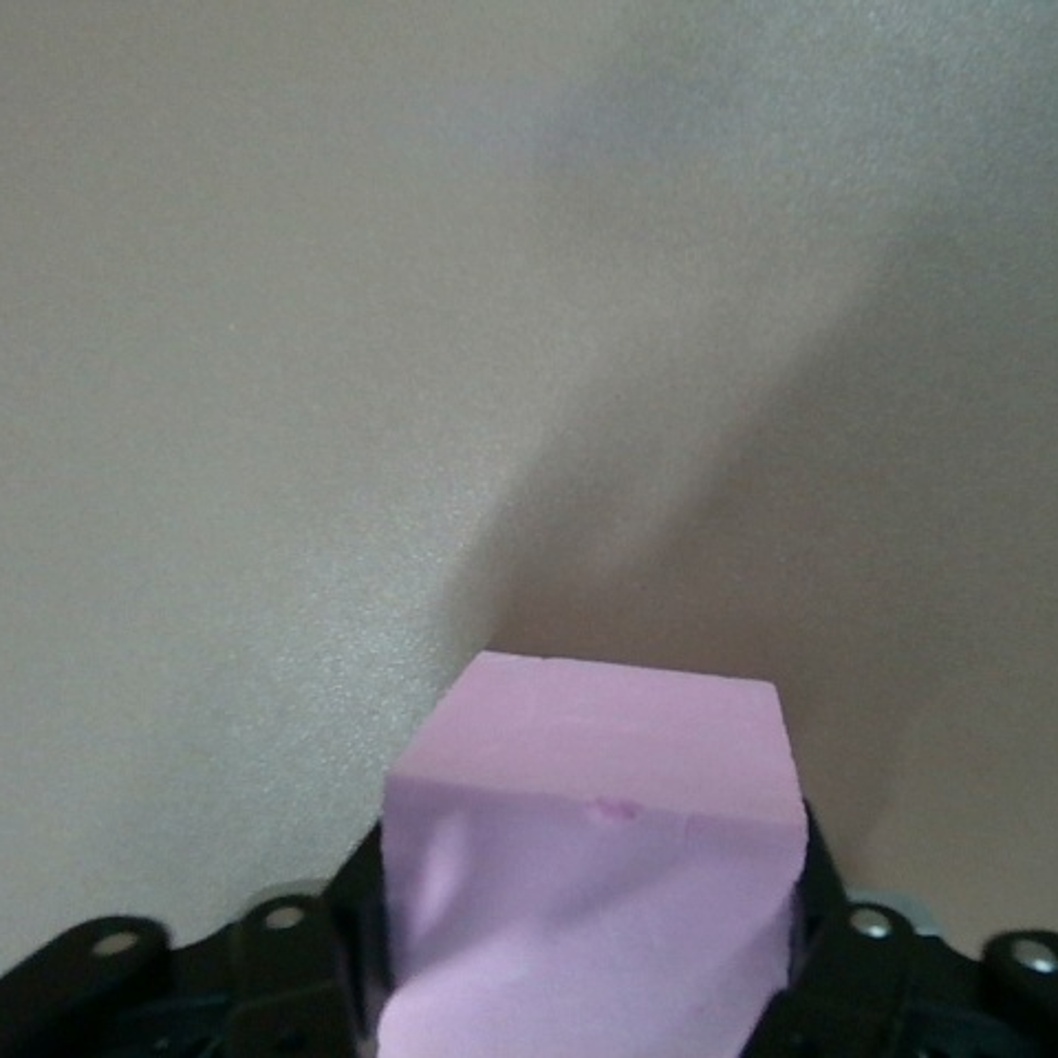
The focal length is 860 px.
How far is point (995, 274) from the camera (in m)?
0.16
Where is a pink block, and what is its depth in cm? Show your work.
Pixel: (596, 821)
Edge pixels: (383, 854), (800, 862)
Apparent size = sqrt((800 - 383)**2 + (862 - 854)**2) = 417 px
True size ~ 6.0 cm
Distance from the camera = focal length * true size / apparent size = 860 * 6.0 / 417 = 12.4 cm
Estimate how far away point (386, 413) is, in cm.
17.2
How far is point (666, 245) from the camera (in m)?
0.16
